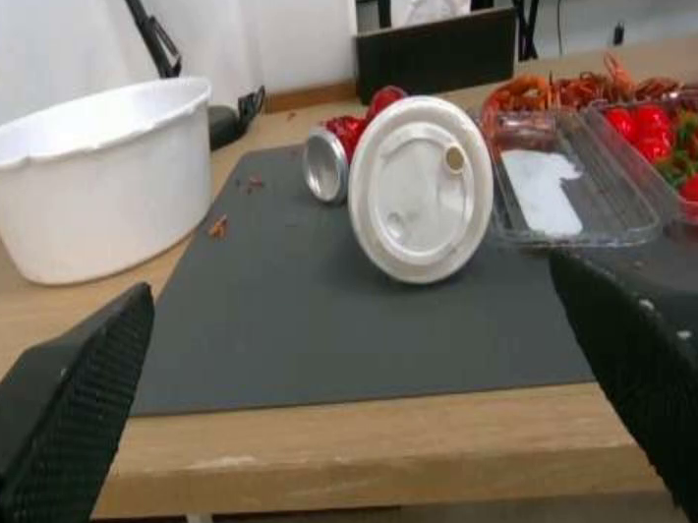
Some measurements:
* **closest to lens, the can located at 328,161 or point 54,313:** point 54,313
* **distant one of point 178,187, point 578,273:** point 178,187
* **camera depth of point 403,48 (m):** 0.693
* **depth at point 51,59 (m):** 0.805
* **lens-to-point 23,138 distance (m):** 0.462
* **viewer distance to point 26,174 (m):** 0.337
